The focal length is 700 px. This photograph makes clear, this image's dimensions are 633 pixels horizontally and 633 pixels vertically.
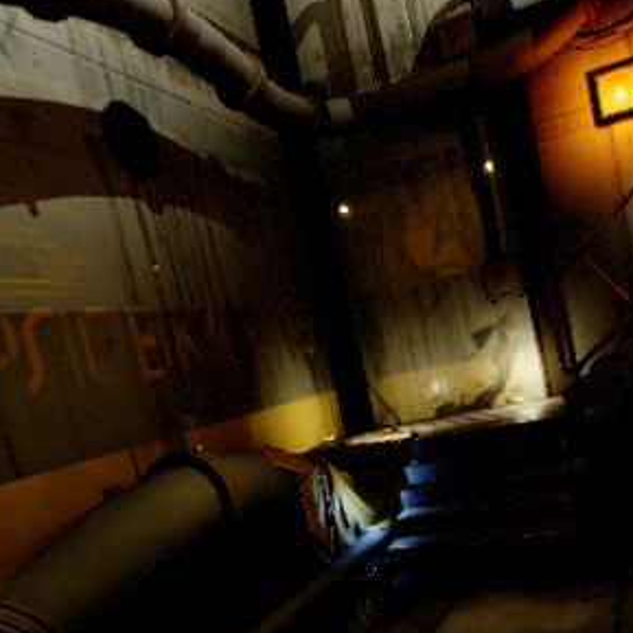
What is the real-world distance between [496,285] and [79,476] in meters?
6.59

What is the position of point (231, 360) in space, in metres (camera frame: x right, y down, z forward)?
(-1.04, 0.63, 9.26)

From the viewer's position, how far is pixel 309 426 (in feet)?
35.0

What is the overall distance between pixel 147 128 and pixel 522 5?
563 centimetres

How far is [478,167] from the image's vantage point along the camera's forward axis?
35.4 feet

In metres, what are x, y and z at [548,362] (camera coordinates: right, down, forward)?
(3.58, 0.73, 10.37)

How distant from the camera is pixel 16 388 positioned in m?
6.31

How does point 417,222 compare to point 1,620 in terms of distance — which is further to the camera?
point 417,222

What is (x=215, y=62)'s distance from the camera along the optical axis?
8.44 meters

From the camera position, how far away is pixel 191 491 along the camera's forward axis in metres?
6.02

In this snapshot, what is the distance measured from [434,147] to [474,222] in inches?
50.6

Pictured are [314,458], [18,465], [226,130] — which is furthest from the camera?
[226,130]

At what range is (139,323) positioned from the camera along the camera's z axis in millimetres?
7913

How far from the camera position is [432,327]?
11233mm

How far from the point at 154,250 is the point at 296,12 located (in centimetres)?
565

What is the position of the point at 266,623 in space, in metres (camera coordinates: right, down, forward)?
(-0.42, 2.65, 5.76)

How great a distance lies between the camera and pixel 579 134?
10.2 meters

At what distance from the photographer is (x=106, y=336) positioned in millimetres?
7424

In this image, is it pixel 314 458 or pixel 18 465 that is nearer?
pixel 18 465

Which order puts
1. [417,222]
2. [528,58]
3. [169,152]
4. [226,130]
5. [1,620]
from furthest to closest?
[417,222] > [226,130] > [528,58] > [169,152] > [1,620]

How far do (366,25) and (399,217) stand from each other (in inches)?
114

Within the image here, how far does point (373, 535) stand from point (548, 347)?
14.1ft

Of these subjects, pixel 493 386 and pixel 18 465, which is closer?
pixel 18 465
